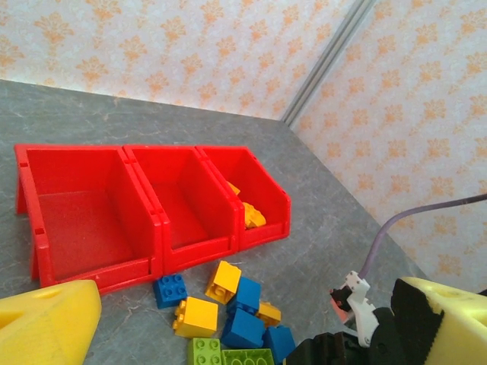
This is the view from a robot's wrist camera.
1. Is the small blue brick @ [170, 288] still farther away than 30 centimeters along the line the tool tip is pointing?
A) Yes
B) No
B)
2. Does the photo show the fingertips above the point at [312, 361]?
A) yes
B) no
A)
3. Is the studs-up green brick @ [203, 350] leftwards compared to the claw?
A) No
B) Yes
B)
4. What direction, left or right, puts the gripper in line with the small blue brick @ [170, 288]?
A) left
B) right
A)
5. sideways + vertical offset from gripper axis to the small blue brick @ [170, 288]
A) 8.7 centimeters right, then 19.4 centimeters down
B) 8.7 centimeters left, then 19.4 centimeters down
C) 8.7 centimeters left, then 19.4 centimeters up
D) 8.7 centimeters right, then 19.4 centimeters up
B)
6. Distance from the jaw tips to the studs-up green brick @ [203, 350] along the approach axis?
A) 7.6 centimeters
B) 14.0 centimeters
B)
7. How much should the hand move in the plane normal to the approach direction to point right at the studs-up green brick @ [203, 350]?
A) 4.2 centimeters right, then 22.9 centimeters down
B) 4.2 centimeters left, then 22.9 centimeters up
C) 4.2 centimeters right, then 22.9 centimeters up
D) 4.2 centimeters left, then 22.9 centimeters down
D)
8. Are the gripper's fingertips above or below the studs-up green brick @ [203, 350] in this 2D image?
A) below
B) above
B)
